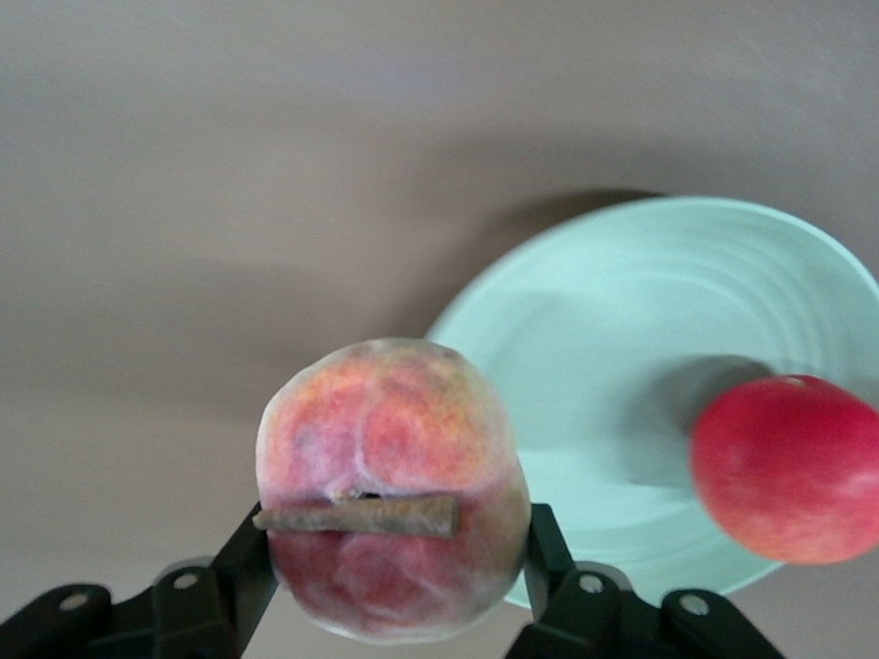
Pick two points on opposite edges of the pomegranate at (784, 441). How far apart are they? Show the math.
Real span ≈ 7.5 cm
Edges: (784, 376), (784, 560)
Span in the image = 560 − 376 = 184 px
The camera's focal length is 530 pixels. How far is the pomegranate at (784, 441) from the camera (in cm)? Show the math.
Depth = focal length × real span / span in the image = 530 × 7.5 / 184 = 21.6 cm
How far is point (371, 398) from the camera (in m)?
0.120
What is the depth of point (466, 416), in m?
0.118
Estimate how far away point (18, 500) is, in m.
0.272
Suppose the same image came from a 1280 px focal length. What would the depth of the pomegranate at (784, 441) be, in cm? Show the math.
Depth = focal length × real span / span in the image = 1280 × 7.5 / 184 = 52.2 cm
